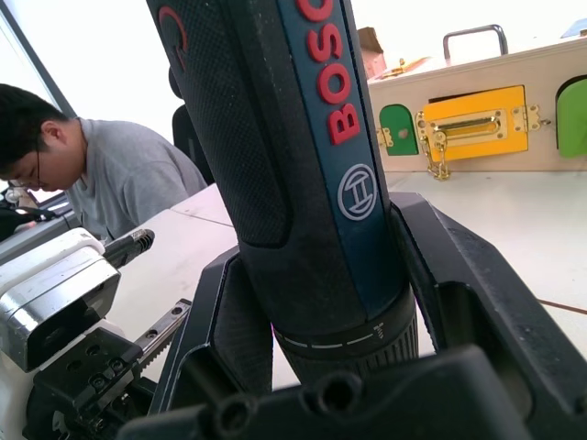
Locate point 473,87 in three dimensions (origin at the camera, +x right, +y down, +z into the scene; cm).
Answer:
(18.6, -13.3, 37.6)

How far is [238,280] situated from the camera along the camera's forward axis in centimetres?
7.9

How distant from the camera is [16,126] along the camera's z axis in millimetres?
817

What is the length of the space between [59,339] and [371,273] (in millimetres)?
123

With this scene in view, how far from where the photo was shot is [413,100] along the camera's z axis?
42.6cm

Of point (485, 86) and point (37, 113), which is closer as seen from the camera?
point (485, 86)

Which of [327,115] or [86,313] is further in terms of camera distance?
[86,313]

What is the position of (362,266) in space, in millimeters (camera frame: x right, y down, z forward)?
(13, 10, 71)

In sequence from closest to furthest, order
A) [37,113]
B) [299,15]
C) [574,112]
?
[299,15] → [574,112] → [37,113]

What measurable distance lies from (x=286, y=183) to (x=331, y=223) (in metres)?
0.011

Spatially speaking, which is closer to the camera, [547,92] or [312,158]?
[312,158]

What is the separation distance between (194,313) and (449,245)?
1.91 inches

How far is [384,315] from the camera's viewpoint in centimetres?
7.7

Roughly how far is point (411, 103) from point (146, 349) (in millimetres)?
387

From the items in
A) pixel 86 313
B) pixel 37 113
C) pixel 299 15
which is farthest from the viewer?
pixel 37 113

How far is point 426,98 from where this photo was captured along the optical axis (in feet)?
1.360

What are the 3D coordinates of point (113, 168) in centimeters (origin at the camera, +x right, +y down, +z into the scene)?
(-44.1, -11.4, 87.2)

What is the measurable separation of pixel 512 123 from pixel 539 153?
0.138 ft

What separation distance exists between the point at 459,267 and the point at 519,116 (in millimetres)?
374

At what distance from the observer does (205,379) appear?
62 millimetres

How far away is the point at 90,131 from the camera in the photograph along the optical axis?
0.894 m

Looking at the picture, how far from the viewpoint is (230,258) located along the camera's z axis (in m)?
0.082

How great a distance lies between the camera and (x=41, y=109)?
851 millimetres
